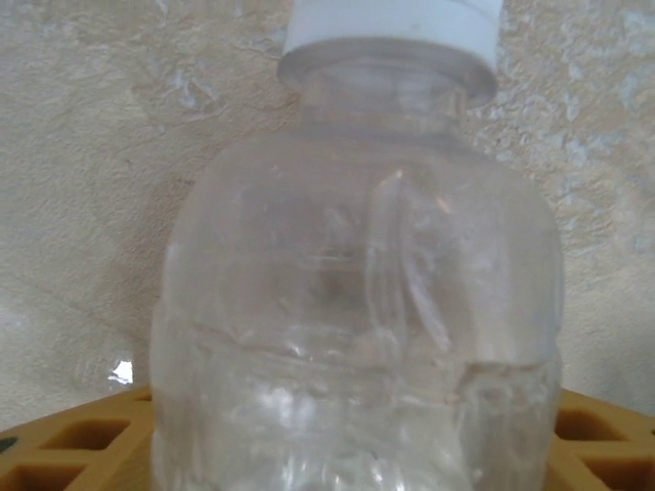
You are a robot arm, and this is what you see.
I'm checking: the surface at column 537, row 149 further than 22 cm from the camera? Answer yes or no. No.
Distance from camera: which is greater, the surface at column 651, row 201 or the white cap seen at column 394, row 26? That would be the surface at column 651, row 201.
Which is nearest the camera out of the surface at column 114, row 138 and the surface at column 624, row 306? The surface at column 114, row 138, by the look of it.
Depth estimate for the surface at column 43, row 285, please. The surface at column 43, row 285 sits about 9.3 cm away.
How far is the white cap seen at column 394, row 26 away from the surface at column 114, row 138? Around 6.4 cm.
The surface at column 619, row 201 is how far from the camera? Close to 10.7 cm.
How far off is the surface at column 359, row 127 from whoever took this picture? It's roughly 8.5 cm from the lens.
